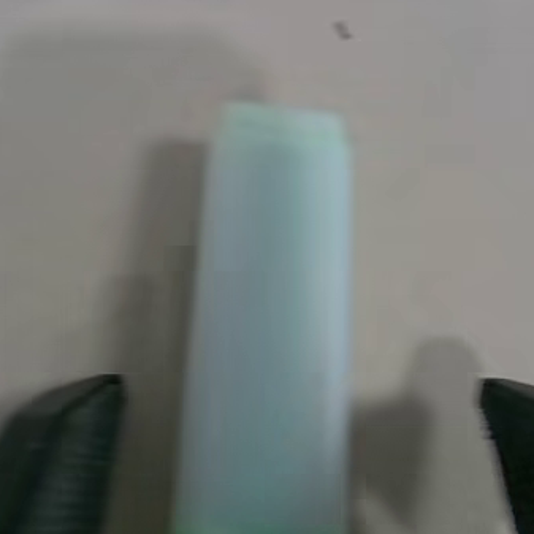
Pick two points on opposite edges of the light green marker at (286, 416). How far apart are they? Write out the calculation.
True size ~ 2.3 cm
Edge pixels: (185, 415), (346, 418)
Size in pixels = sqrt((346 - 185)**2 + (418 - 415)**2) = 161 px
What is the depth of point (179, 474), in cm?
8.8
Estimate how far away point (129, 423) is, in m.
0.104
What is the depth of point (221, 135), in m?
0.104
